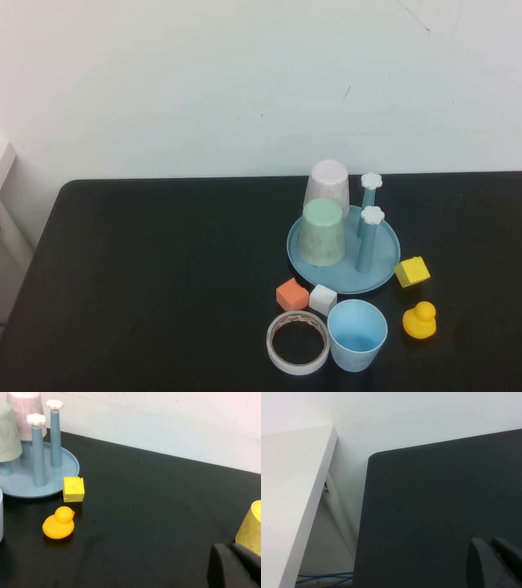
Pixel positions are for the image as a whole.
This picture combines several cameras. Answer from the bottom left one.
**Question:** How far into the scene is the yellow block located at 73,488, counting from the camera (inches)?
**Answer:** 15.2 inches

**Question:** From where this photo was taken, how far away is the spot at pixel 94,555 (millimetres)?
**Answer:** 336 millimetres

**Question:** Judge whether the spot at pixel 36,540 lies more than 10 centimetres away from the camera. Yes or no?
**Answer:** yes

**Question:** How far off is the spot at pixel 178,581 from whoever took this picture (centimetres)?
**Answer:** 33.4 centimetres

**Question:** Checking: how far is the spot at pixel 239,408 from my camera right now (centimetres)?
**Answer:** 49.8 centimetres

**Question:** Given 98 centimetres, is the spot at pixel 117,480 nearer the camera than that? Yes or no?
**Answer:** yes

